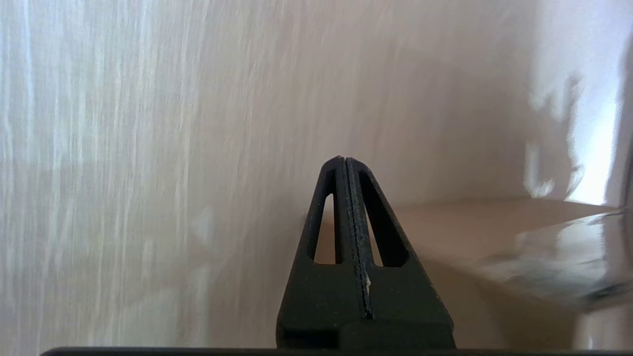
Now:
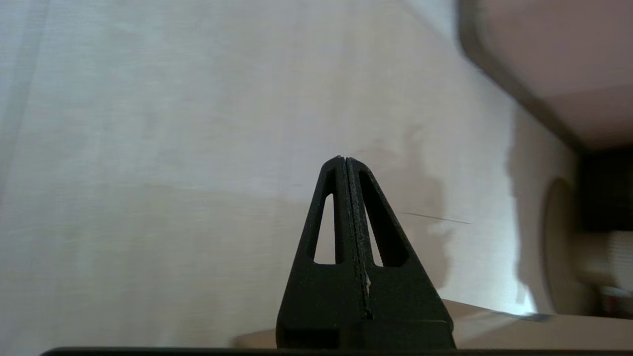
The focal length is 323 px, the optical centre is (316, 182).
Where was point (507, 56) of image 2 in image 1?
out of view
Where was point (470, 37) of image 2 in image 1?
out of view
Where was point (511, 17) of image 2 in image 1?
out of view
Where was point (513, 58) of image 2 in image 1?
out of view
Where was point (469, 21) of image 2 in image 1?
out of view
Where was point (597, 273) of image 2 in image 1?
out of view
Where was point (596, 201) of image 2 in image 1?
out of view
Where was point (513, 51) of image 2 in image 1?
out of view
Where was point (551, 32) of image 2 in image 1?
out of view
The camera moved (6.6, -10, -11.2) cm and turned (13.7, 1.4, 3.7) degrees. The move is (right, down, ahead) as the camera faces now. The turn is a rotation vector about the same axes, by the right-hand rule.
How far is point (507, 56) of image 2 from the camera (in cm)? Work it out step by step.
Same point in image 1: out of view, so can't triangulate
Depth: about 56.8 cm
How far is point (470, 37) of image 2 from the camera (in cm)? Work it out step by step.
Same point in image 1: out of view, so can't triangulate
Depth: about 54.4 cm
